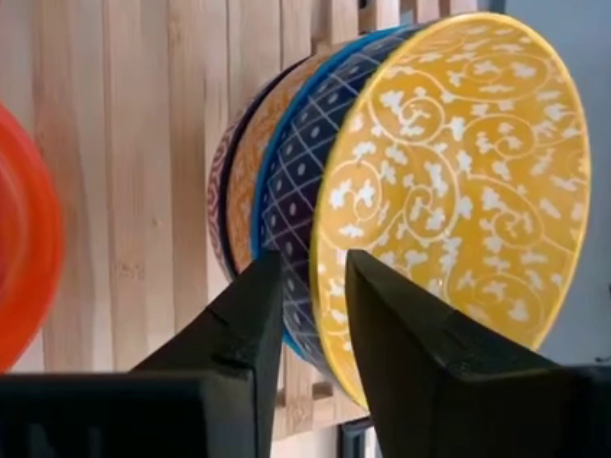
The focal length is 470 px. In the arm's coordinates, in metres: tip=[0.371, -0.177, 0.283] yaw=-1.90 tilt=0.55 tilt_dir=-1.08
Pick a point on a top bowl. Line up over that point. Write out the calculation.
Top bowl: pixel (454, 185)
Where the gripper would land: (321, 275)
Offset right in the picture ~ 0.080 m
Offset up in the picture ~ 0.025 m
Picture right, in the arm's axes = (cos(yaw), sin(yaw)) = (cos(-1.90), sin(-1.90)) = (-0.323, -0.946)
Picture up, in the arm's axes = (-sin(yaw), cos(yaw)) = (0.946, -0.323)
Move = offset right * picture right + offset up * picture up = 0.080 * (-0.323, -0.946) + 0.025 * (0.946, -0.323) = (-0.002, -0.084) m
Goal = tip + move = (0.371, -0.177) + (-0.002, -0.084) = (0.369, -0.261) m
Length of the move = sqrt((-0.002)**2 + (-0.084)**2) = 0.084 m
Lined up before the move (within 0.02 m)? 0.084 >= 0.02, so no
